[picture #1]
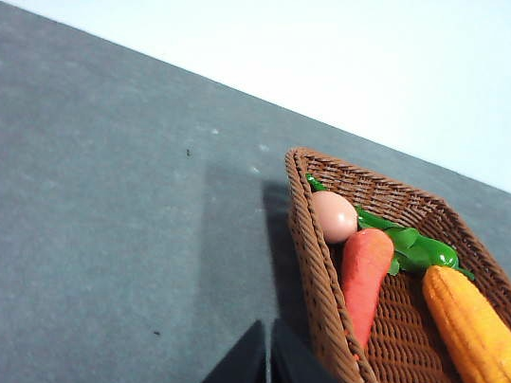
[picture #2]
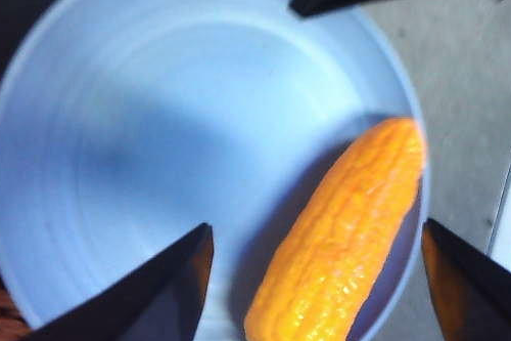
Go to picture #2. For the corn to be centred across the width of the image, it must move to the left.
